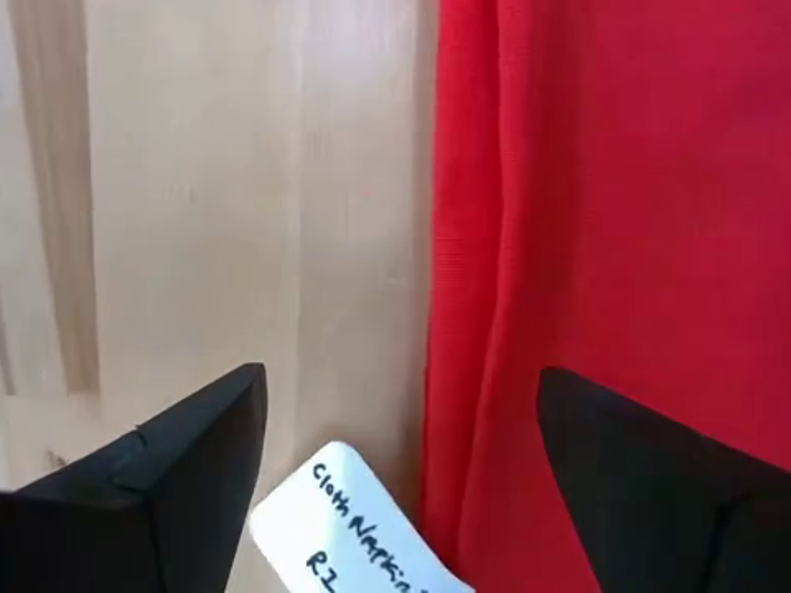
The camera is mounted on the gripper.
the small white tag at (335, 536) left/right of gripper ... left
